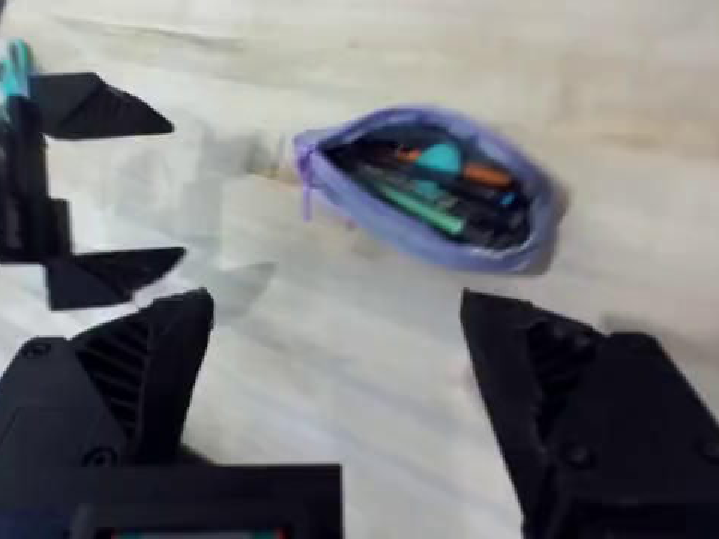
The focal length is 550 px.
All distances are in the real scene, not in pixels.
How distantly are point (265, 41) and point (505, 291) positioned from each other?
1.185ft

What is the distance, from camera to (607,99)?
16.48 inches

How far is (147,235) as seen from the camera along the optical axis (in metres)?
0.613

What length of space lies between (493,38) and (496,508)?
0.377 m

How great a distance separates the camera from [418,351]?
0.459m

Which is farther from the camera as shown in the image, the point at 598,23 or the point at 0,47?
the point at 0,47

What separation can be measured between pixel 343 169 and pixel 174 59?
320 millimetres

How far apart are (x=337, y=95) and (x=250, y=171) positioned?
11.8cm

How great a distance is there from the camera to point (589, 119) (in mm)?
423

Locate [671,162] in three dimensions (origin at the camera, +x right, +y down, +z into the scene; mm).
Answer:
(219, -75, 395)

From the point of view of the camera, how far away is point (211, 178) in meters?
0.580

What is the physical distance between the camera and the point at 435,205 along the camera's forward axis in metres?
0.429

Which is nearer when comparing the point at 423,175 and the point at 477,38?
the point at 423,175

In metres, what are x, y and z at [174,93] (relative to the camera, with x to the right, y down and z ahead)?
(-0.214, -0.203, 0.620)

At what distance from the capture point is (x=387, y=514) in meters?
0.456

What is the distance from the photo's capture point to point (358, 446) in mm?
474

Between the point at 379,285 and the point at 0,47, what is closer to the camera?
the point at 379,285

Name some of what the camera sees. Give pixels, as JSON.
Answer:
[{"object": "green pen", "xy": [433, 216]}]
